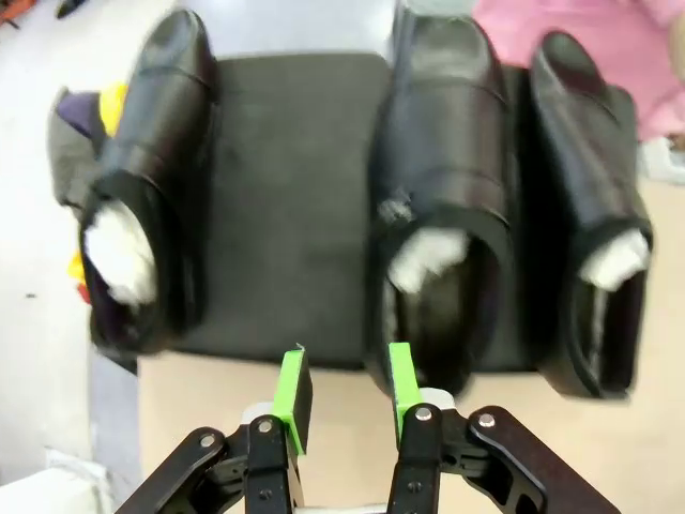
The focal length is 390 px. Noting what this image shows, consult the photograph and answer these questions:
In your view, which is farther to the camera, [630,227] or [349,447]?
[349,447]

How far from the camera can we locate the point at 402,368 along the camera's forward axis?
0.128 meters

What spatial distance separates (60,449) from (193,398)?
159.1cm

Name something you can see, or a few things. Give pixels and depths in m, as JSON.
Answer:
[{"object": "stand", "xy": [288, 203], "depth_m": 0.286}]

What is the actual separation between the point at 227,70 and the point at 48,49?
2.482 m

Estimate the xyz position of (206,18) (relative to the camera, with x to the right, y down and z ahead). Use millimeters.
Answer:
(-658, -1158, 1504)

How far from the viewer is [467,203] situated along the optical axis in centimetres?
18.5

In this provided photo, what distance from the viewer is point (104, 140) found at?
60.3 cm

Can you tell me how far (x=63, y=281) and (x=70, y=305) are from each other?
4.57 inches

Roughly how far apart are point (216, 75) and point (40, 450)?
6.448ft

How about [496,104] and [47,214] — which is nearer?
[496,104]

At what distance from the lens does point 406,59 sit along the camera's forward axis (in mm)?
241

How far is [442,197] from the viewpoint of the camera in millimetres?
189

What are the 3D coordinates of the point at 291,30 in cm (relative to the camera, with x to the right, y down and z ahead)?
(-22.8, -99.4, 144.6)

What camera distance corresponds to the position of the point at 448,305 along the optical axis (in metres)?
0.245

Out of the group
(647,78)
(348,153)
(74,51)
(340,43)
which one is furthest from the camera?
(74,51)

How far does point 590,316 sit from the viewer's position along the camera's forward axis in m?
0.239

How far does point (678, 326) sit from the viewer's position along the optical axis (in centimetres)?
33.0
